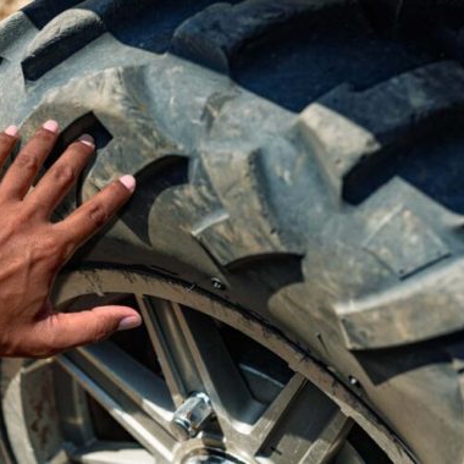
Q: gripper aperture needed for the wheel spoke located at (x=219, y=374)? Use a full sentence.
A: In reality, the wheel spoke located at (x=219, y=374) is 2.9 cm wide.
Q: What depth would a depth sensor at the camera report for the wheel spoke located at (x=219, y=374)? Use a full sentence.
A: The wheel spoke located at (x=219, y=374) sits 103.3 cm from the camera.
